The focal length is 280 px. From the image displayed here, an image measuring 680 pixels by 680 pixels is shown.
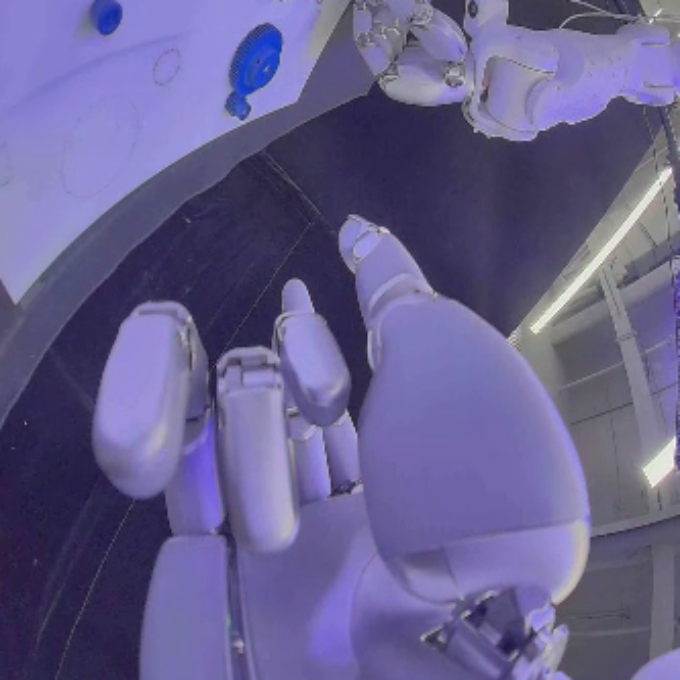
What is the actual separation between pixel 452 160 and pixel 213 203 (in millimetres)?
834

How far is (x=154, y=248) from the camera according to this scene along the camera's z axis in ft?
2.032

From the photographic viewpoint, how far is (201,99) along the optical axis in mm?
191

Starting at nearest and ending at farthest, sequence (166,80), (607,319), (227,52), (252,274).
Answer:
1. (166,80)
2. (227,52)
3. (252,274)
4. (607,319)

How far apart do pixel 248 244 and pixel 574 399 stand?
2984 millimetres

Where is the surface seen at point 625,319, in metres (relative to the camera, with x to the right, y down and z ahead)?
(2.454, -0.118, 1.548)

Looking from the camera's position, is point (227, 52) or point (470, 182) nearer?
point (227, 52)

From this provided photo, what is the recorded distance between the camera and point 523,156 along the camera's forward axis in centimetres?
83.9

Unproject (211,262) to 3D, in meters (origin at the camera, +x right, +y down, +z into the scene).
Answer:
(-0.368, -0.171, 0.732)

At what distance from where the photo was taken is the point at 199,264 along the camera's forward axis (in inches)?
27.90

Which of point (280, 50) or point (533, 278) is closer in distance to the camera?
point (280, 50)

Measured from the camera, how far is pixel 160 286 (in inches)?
25.32

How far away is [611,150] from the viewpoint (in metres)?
0.723

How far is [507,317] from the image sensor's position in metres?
1.222

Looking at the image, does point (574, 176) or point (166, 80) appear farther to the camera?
point (574, 176)

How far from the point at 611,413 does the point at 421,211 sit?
8.514 ft

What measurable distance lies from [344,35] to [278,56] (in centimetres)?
18.3

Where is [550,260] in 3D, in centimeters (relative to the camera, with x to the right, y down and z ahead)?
(99.4, -30.3, 104.0)

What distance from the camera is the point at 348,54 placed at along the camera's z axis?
37.5 cm

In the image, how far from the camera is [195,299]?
70.9cm

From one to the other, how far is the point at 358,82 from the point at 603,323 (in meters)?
2.945

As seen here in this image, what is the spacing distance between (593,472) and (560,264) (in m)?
1.955

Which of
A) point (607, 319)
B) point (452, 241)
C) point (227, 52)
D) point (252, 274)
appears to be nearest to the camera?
point (227, 52)
